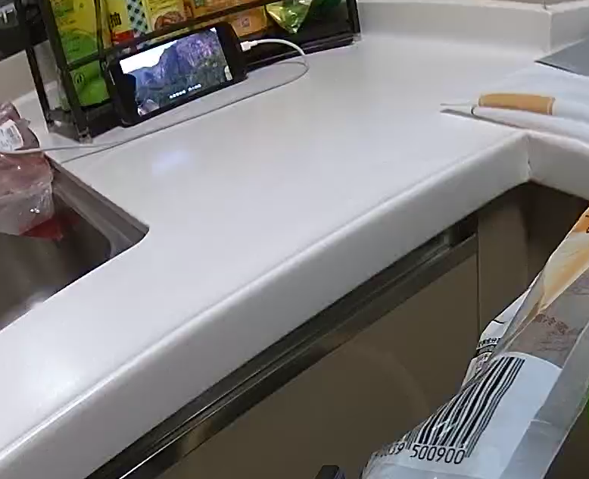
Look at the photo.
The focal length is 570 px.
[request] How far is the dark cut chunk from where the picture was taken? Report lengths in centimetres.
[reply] No dark cut chunk in view, so I can't say.
[request] Which lies at a shorter distance from the camera: the white pouch at (540, 352) or point (441, 384)?
[reply] the white pouch at (540, 352)
[request] Point (356, 31) and point (274, 85): distance? Report lengths in centimetres.
[reply] around 21.5 cm
[request] Locate the phone and estimate the distance from the camera (centimetres).
[reply] (181, 72), 62.3 cm
